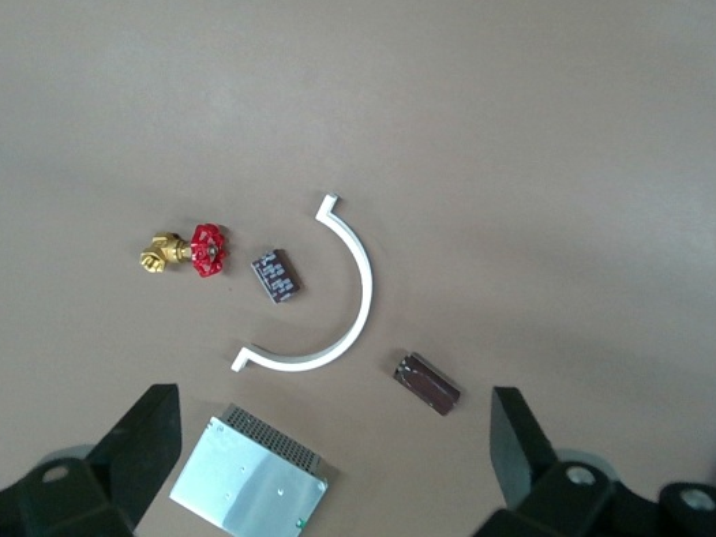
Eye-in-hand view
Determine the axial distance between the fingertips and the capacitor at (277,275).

The capacitor at (277,275) is 13.4 inches ahead.

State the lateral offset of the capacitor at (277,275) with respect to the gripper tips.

About 3.0 inches left.

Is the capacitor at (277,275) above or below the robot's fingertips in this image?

The capacitor at (277,275) appears above the robot's fingertips in the image.

